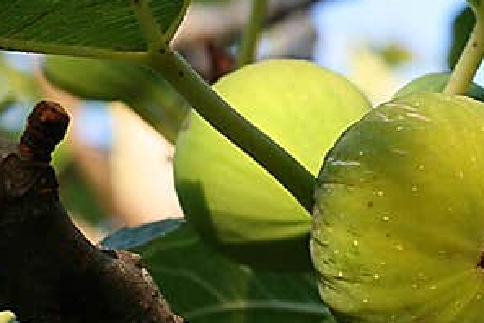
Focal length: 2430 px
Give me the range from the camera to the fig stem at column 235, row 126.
440 mm
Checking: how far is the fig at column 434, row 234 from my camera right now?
423 mm
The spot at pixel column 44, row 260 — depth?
391 mm
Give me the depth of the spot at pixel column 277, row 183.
456 mm
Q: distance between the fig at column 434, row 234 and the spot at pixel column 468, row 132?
19 mm
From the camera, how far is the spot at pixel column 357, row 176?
422 mm
